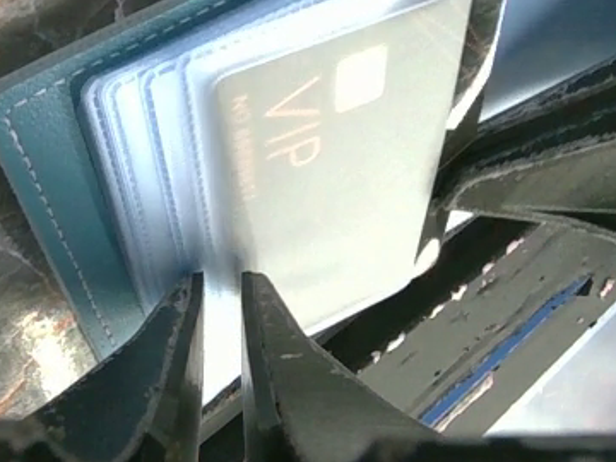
Can you measure point (452, 137) to point (141, 308), in millimeters? Return JSON. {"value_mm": 71}
Distance of point (452, 137) from camera < 260 mm? Return JSON. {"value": true}
How far is point (40, 33) from me, looking through this camera, in millimeters? Return JSON. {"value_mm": 105}
Where along the depth axis is point (331, 59), counting from the camera, in millimeters? Return JSON. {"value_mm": 122}
For this image, determine the depth of point (450, 127). [millimeters] Return JSON. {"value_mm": 151}
